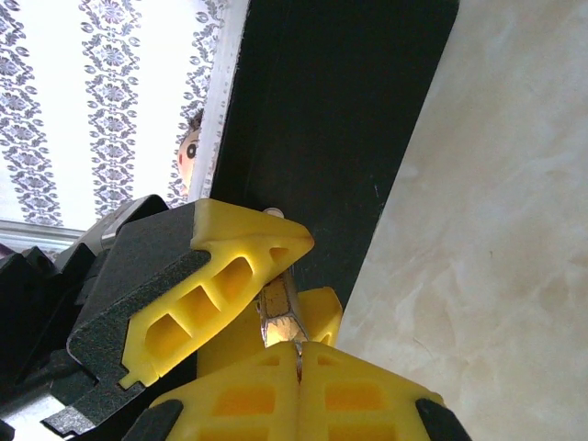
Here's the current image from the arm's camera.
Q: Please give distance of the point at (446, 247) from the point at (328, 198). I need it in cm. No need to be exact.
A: 6 cm
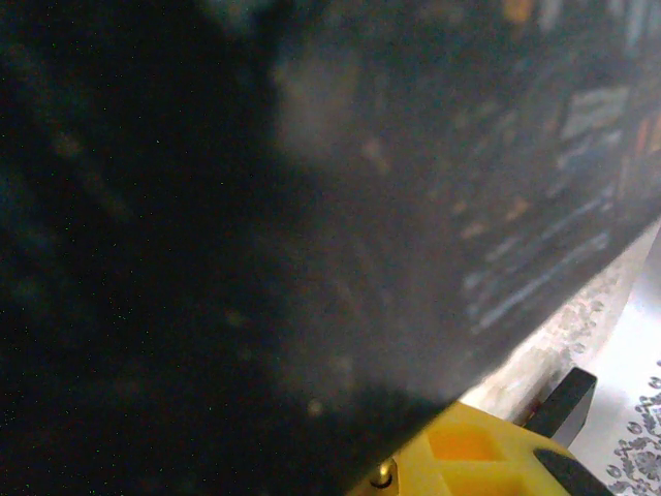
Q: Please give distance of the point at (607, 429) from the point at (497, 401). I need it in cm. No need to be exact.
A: 33 cm
